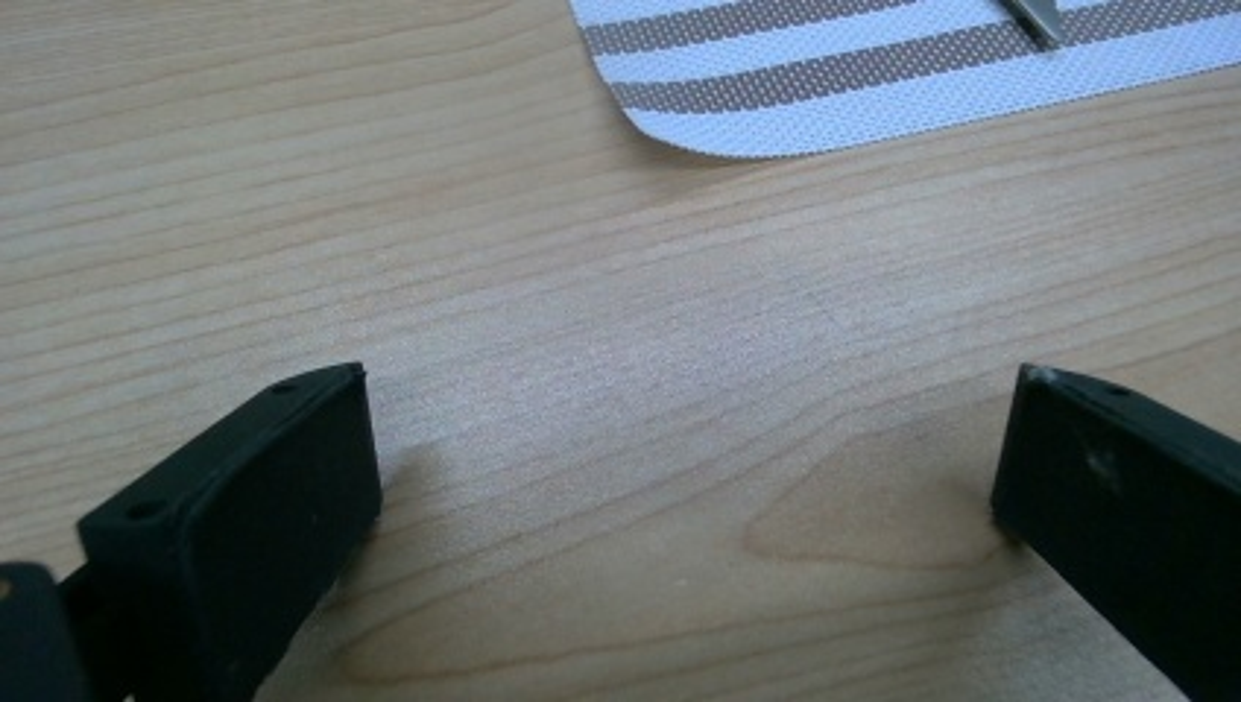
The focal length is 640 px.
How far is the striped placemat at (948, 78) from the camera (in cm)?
13.9
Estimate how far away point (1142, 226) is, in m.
0.120
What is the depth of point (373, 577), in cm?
9.3
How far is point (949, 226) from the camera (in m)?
0.120
